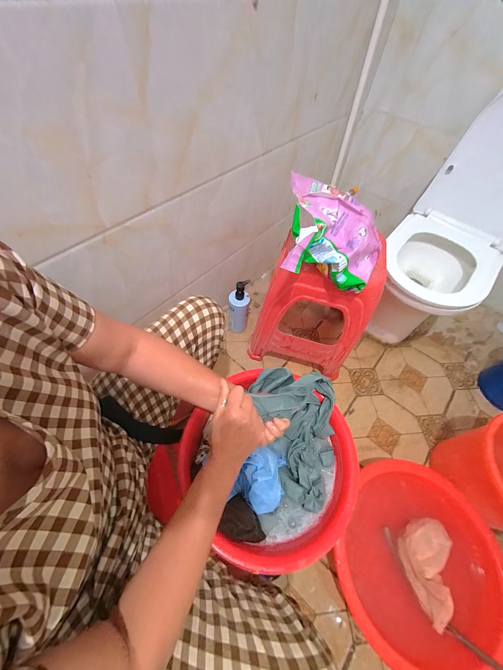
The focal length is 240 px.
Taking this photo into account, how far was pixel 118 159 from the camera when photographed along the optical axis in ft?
1.469

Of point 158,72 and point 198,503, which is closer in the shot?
point 198,503

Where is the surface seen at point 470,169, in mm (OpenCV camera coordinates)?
(732, -554, 796)

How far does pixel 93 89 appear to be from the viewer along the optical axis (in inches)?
14.44

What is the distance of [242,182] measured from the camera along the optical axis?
75.6 centimetres

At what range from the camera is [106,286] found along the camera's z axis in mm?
591

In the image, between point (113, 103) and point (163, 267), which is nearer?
point (113, 103)

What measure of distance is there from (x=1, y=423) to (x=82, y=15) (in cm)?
52.1

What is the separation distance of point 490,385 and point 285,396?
1.034 metres

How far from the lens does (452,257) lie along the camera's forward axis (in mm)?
898

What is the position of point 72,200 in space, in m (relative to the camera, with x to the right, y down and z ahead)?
(-0.326, -0.245, 0.434)

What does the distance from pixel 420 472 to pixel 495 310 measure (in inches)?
39.35

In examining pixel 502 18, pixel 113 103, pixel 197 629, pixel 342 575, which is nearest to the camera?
pixel 197 629

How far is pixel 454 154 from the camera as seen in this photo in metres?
0.794

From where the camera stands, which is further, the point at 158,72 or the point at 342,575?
the point at 342,575

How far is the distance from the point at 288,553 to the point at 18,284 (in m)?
0.550

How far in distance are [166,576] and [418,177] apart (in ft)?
5.084

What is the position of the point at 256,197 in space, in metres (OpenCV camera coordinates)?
(0.019, -0.504, 0.868)

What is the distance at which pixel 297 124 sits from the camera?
0.785 meters

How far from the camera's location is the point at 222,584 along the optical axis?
334 mm

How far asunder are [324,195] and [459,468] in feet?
2.860

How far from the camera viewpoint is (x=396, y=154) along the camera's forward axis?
1.065m

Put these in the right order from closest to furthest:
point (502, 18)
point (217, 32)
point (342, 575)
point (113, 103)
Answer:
point (113, 103) < point (217, 32) < point (342, 575) < point (502, 18)
